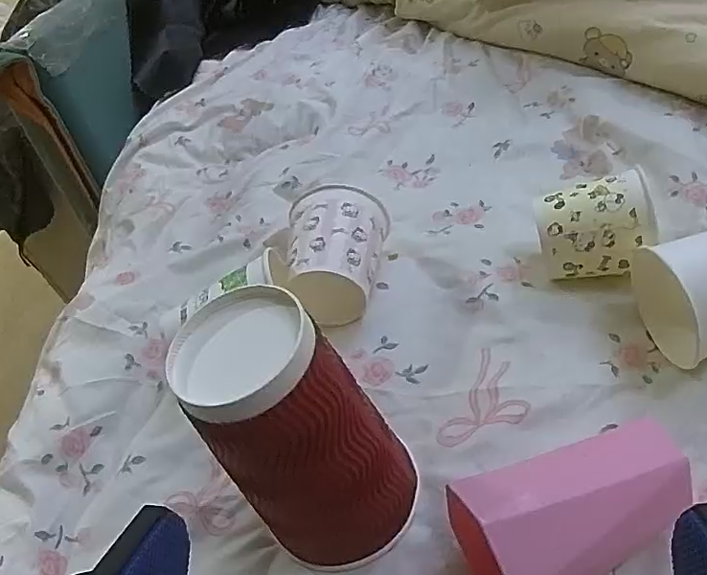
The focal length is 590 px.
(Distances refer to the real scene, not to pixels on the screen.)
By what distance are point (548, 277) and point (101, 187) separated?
51.9cm

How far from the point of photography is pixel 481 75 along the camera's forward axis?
57.8cm

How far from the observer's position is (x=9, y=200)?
864 millimetres

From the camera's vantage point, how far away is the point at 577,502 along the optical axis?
202 mm

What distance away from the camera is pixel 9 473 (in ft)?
1.097

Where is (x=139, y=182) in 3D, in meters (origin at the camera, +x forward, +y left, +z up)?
(0.591, 0.228, 0.113)

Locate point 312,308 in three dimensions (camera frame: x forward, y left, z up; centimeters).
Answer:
(36.8, 2.5, -1.3)

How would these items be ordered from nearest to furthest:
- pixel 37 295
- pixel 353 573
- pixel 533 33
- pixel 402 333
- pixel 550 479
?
pixel 550 479
pixel 353 573
pixel 402 333
pixel 533 33
pixel 37 295

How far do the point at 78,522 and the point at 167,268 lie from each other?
0.676 feet

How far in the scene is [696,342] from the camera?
252mm

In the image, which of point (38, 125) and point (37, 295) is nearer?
point (38, 125)

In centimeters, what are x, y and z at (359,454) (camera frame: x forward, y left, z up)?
(23.6, -0.2, -6.8)

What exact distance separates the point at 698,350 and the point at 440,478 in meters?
0.147

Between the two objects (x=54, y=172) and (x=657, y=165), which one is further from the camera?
(x=54, y=172)

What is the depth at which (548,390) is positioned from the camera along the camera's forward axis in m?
0.300

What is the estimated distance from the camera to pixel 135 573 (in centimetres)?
9.0

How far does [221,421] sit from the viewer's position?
20.1 cm

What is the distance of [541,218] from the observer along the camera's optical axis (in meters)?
0.335

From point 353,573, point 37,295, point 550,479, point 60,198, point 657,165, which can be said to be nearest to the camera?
point 550,479

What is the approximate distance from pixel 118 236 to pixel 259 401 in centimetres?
39.1

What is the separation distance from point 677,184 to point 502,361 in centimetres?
19.2

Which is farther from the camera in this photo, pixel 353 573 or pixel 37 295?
pixel 37 295

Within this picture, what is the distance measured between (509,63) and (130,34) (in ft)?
1.692
